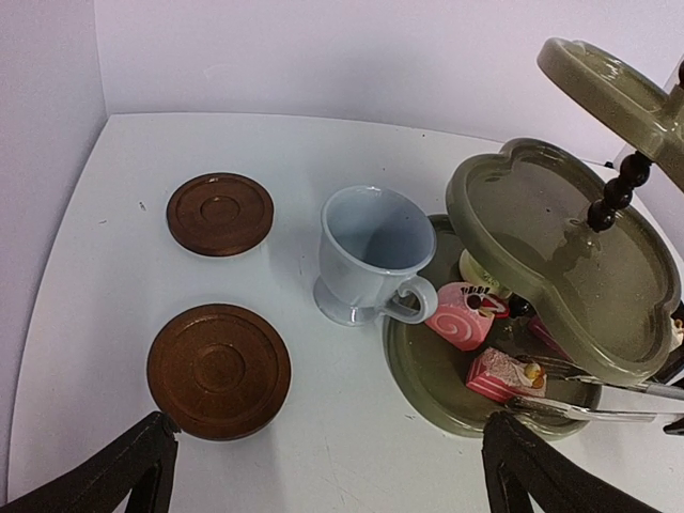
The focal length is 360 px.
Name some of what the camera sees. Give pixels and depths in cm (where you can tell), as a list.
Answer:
- pink swirl cake (460,316): 29.1 cm
- pale blue cup (369,252)

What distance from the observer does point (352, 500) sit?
215 mm

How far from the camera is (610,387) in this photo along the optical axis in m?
0.31

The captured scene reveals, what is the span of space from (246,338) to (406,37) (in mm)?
452

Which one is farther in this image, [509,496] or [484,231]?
[484,231]

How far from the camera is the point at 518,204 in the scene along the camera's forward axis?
255 millimetres

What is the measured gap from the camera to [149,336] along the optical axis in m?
0.26

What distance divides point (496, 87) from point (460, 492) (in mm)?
590

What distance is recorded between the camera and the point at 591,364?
0.17 m

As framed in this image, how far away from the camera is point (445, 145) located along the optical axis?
55.1 centimetres

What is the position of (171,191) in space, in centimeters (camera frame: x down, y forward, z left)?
(-6.3, 37.0, 17.6)

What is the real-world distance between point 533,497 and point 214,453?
0.22m

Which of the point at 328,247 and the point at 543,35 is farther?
the point at 543,35

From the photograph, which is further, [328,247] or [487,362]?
[487,362]

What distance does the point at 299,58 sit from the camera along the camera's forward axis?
461mm

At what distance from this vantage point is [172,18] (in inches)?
14.84

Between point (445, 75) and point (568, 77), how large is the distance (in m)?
0.42

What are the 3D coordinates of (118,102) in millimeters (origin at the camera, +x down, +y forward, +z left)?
(-221, 448, 320)
